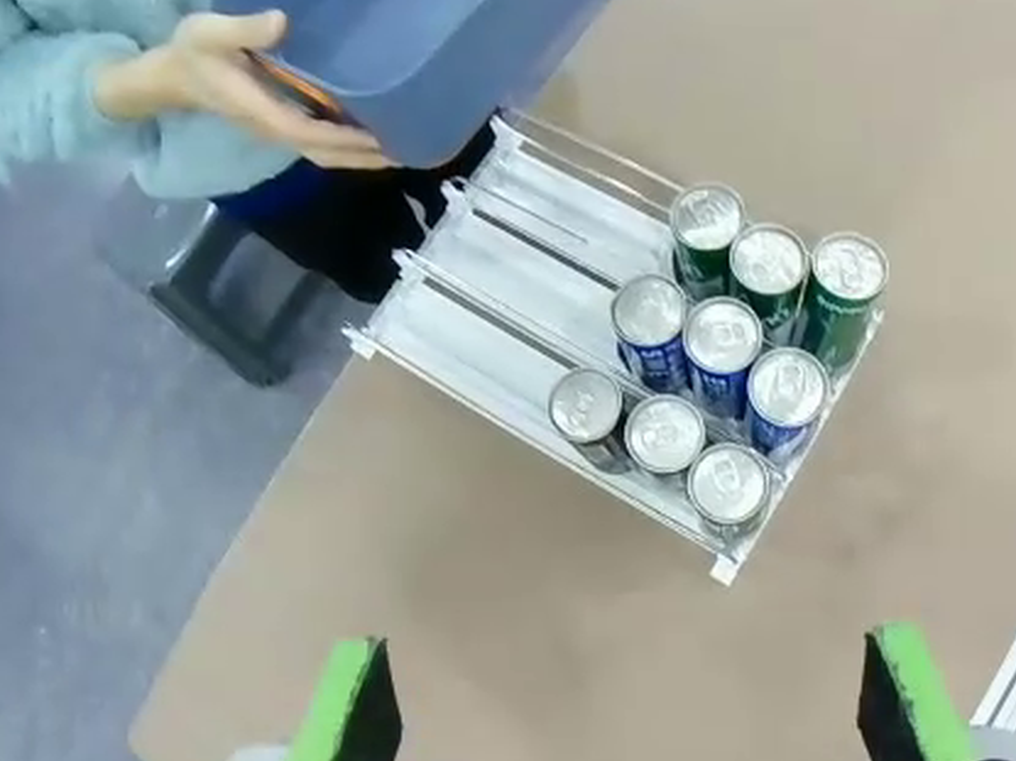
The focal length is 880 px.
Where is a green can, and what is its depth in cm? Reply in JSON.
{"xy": [765, 255], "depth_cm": 58.1}
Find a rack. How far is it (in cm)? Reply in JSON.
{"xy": [498, 307], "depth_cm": 74.4}
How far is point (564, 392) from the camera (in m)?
0.590
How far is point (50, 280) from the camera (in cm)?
191.6
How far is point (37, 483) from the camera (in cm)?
175.4
